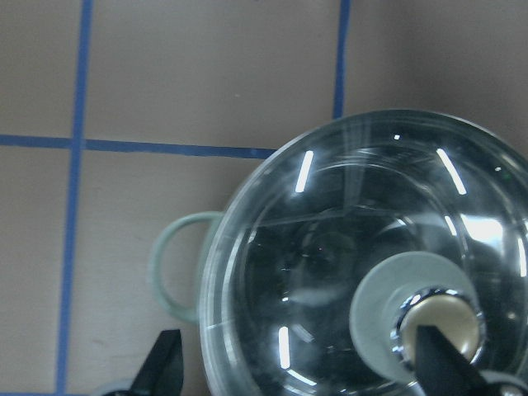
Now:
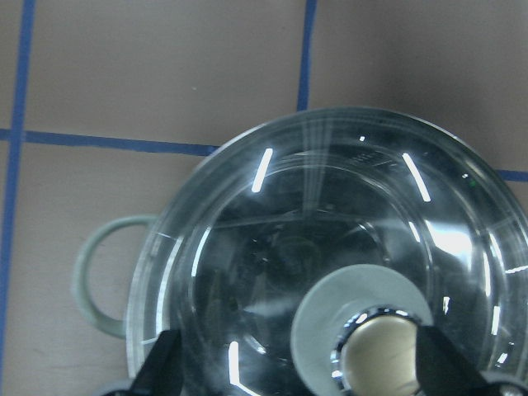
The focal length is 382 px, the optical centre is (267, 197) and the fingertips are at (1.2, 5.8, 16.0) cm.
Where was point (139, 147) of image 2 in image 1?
[188, 151]
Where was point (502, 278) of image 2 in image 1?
out of view
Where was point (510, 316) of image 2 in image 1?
out of view
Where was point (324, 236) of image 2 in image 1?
[363, 231]
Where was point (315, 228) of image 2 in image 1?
[355, 223]
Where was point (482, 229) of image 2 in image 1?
[518, 219]
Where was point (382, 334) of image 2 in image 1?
[435, 312]
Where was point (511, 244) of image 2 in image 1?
out of view
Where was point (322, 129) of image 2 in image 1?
[362, 131]
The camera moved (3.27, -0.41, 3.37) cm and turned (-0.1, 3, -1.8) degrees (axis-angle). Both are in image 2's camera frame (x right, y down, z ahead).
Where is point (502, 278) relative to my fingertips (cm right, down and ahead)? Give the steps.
In image 1: out of view, so can't triangulate
Depth by eye ≈ 25.3 cm
Right of the camera = (x - centre x) * depth / focal length = (502 - 267) * 25.3 / 382 = 15.6 cm
Down from the camera = (y - centre y) * depth / focal length = (278 - 197) * 25.3 / 382 = 5.4 cm
Offset = (right, down, depth) - fingertips = (15.6, 5.4, 25.3) - (1.2, 5.8, 16.0) = (14.4, -0.4, 9.3) cm
Is that point where the fingertips would close? no
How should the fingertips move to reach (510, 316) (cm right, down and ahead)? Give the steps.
In image 1: out of view, so can't triangulate
Depth by eye ≈ 24.9 cm
Right of the camera = (x - centre x) * depth / focal length = (510 - 267) * 24.9 / 382 = 15.8 cm
Down from the camera = (y - centre y) * depth / focal length = (316 - 197) * 24.9 / 382 = 7.8 cm
Offset = (right, down, depth) - fingertips = (15.8, 7.8, 24.9) - (1.2, 5.8, 16.0) = (14.6, 2.0, 8.9) cm
Is that point where the fingertips would close? no
